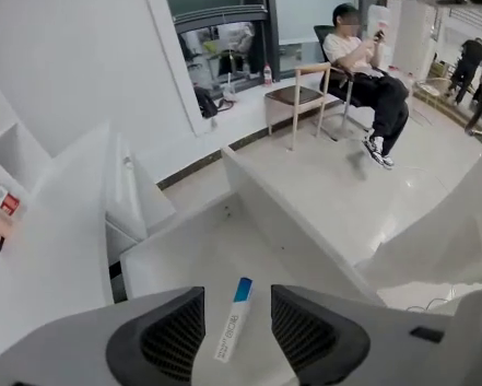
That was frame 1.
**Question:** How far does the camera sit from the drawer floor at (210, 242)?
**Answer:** 38 centimetres

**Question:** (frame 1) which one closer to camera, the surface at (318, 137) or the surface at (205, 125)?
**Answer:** the surface at (205, 125)

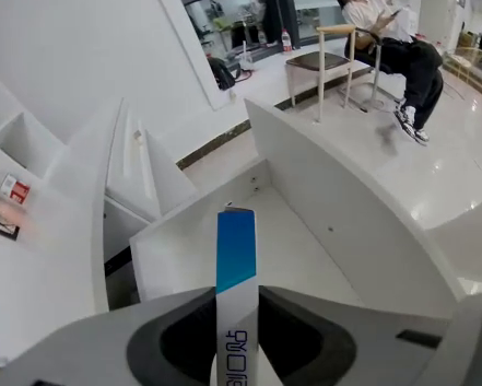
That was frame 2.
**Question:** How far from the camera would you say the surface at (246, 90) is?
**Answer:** 112 centimetres

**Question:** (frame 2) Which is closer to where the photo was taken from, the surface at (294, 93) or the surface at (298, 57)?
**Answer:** the surface at (298, 57)

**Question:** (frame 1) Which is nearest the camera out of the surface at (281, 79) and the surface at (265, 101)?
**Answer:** the surface at (265, 101)

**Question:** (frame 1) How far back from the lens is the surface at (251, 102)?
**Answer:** 130 centimetres

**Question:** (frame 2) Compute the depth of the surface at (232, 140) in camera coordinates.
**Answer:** 137 centimetres

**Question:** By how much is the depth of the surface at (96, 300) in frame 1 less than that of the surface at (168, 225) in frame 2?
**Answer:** 15 centimetres

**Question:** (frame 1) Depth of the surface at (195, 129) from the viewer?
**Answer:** 120 centimetres

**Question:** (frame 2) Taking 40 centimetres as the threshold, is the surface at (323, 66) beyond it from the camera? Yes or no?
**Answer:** yes

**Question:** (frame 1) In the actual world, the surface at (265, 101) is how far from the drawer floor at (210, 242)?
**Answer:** 137 centimetres

